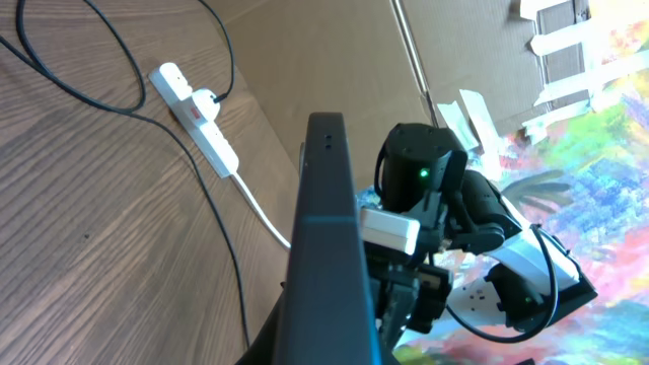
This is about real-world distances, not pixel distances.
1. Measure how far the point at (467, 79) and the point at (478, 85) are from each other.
Around 1.4 in.
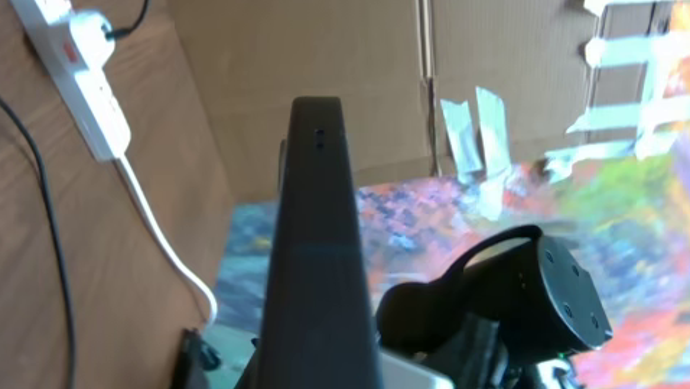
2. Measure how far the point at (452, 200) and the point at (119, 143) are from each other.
Around 29.1 in.
